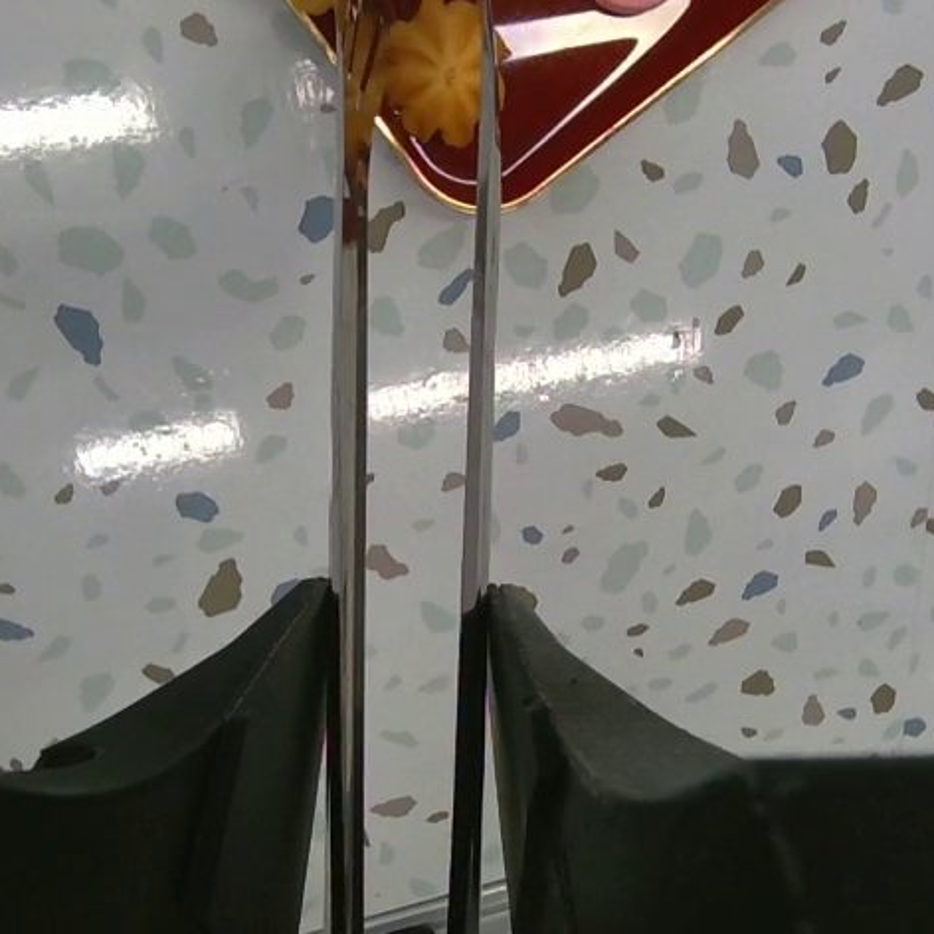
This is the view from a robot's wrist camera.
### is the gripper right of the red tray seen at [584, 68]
No.

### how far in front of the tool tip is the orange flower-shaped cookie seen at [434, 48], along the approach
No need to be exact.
Approx. 7 inches.

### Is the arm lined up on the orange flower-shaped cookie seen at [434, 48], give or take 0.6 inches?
No.

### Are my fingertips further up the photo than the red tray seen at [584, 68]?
No.

